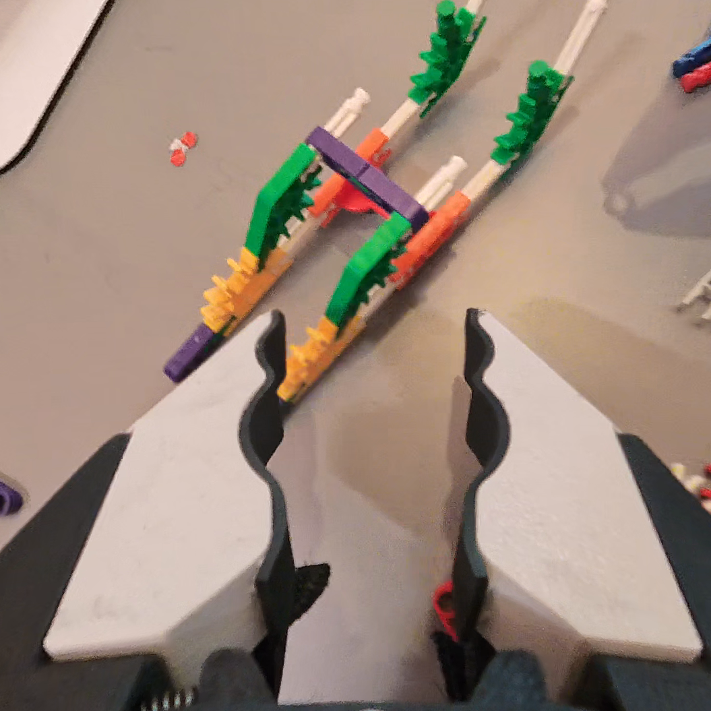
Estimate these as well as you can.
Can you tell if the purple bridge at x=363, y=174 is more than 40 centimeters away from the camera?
No.
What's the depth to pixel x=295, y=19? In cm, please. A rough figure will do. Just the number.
23
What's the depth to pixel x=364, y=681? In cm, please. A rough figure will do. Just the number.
17
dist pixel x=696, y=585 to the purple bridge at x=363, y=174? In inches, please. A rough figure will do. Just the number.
5
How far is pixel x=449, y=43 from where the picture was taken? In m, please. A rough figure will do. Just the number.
0.18
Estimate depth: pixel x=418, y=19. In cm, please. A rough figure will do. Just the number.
22
